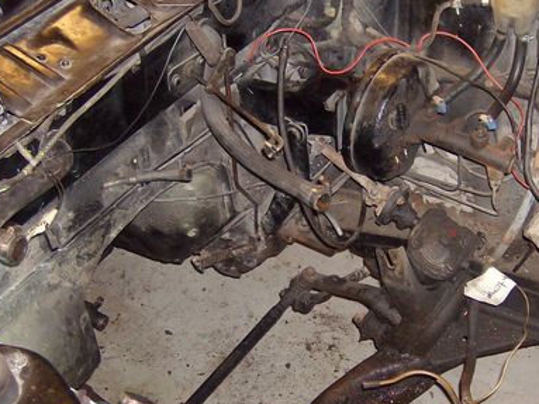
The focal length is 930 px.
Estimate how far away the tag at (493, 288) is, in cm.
140.0
